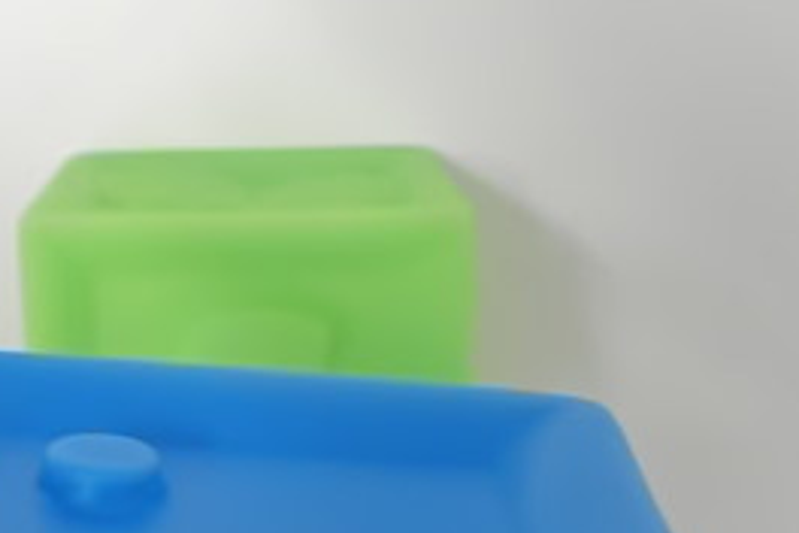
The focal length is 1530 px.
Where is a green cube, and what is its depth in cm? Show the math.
Position in the image: (276, 255)
Edges: (25, 264), (473, 264)
Apparent size = 473 - 25 = 448 px
Real size ≈ 5.4 cm
Distance from the camera = focal length * real size / apparent size = 1530 * 5.4 / 448 = 18.4 cm
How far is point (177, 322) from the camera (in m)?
0.191
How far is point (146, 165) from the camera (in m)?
0.218
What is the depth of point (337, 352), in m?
0.191
